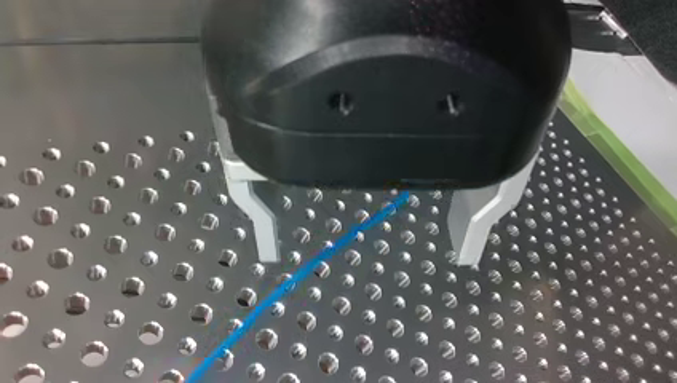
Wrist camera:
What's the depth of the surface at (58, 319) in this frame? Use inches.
6.8 in.
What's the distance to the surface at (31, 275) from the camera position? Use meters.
0.178 m.
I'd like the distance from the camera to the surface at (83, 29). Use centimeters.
24.8 cm.
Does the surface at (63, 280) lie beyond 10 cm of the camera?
Yes.
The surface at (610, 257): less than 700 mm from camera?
Yes.
